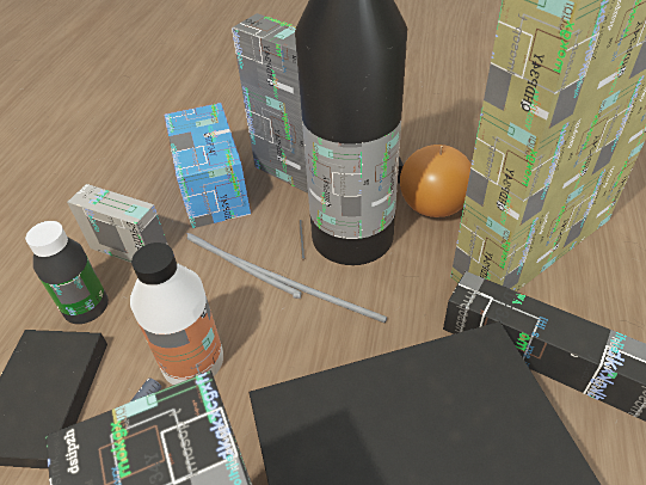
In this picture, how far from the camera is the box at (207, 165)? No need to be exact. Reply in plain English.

I'd say 58 centimetres.

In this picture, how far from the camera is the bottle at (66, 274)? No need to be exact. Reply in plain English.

I'd say 49 centimetres.

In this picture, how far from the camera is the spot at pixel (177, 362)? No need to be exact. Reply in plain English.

I'd say 46 centimetres.

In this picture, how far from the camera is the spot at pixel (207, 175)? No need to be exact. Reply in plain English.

I'd say 58 centimetres.

